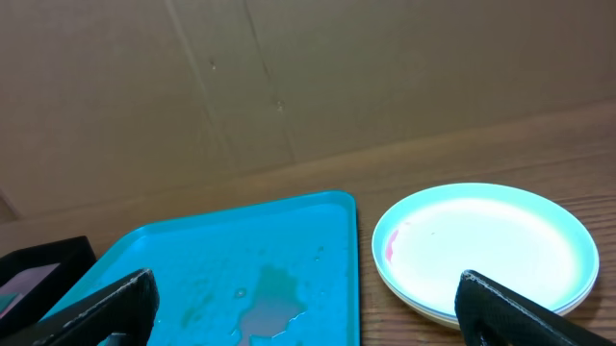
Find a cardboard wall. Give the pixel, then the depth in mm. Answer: (288, 66), 575 mm
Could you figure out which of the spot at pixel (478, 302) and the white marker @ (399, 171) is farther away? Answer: Not in this picture.
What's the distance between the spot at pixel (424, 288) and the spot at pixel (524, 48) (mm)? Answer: 448 mm.
